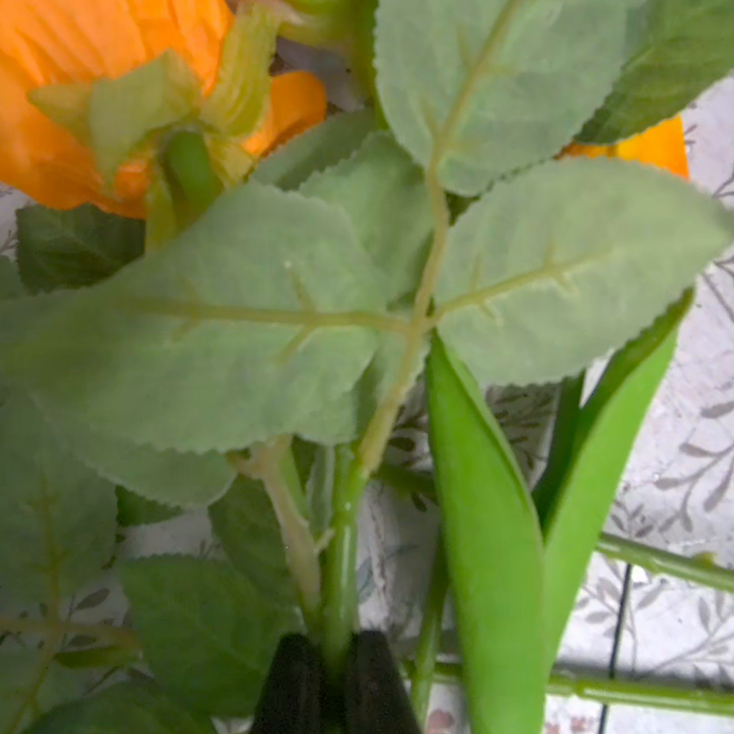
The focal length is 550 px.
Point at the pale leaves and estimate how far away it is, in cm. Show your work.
Location: (544, 282)
Endpoints: (507, 181), (637, 335)
Span in pixels = √((637 − 507)² + (335 − 181)²) = 202 px
Real span ≈ 3.2 cm
Depth = focal length × real span / span in pixels = 550 × 3.2 / 202 = 8.7 cm
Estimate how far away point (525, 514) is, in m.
0.109
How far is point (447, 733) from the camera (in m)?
0.135
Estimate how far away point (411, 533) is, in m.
0.141
